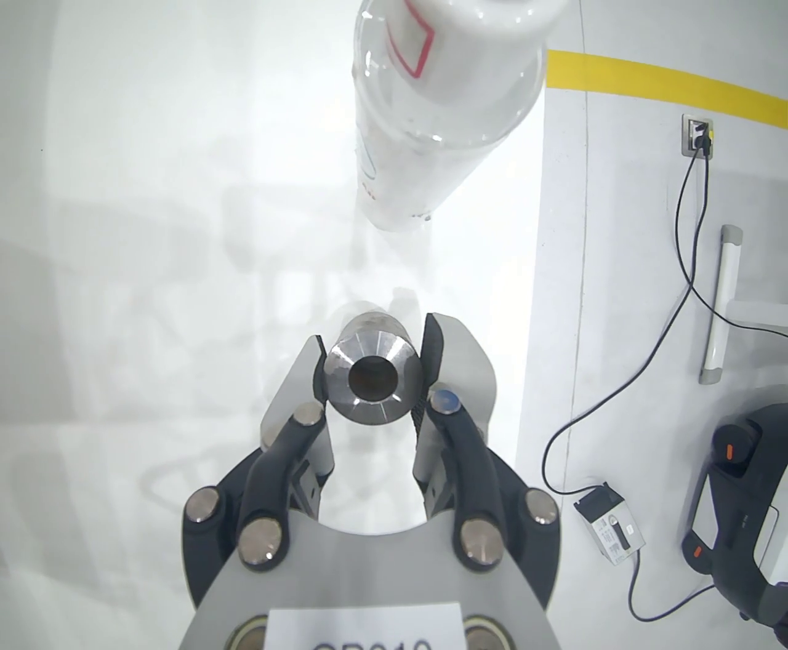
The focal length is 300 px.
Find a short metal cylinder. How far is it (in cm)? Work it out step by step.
Location: (373, 366)
Edges: (327, 392), (415, 349)
Size in the image = sqrt((415 - 327)^2 + (392 - 349)^2) = 98 px
Real size: about 3.4 cm
Depth = focal length * real size / size in the image = 300 * 3.4 / 98 = 10.4 cm
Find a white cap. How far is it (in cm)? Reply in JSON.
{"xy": [460, 53], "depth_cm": 3.9}
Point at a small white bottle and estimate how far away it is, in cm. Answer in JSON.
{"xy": [444, 75], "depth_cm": 4.3}
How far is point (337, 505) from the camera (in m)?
0.180
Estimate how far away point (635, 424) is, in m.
0.867
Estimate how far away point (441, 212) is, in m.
0.149
